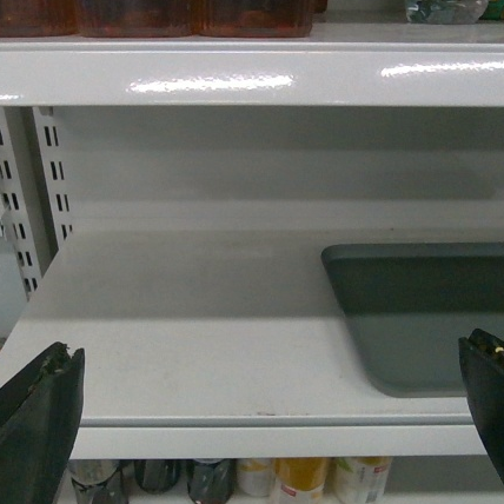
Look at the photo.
Lining my fingers up with the shelf board at 346,74 takes a sideways move of 5.4cm to the right.
The gripper's remaining advance to be level with the shelf board at 346,74 is 17.5cm.
